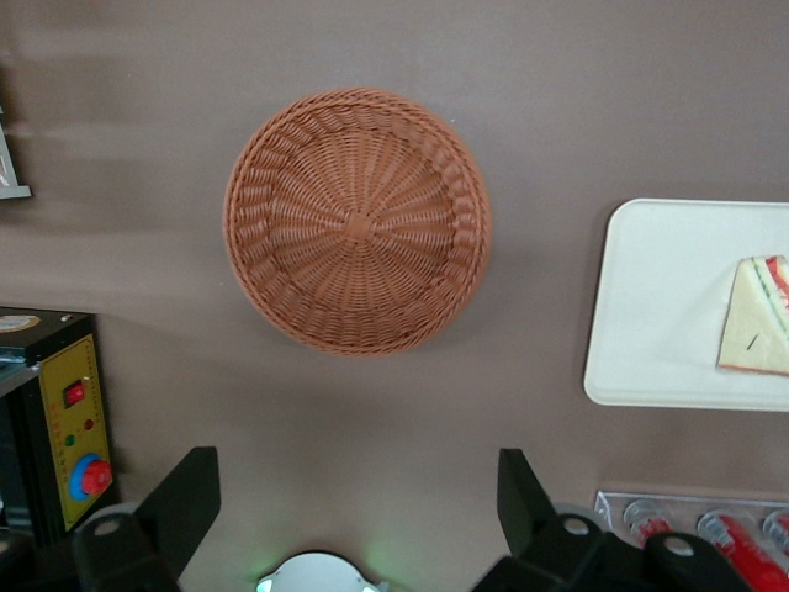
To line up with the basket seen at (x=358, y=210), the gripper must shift left.
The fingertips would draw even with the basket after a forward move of forty-one centimetres.
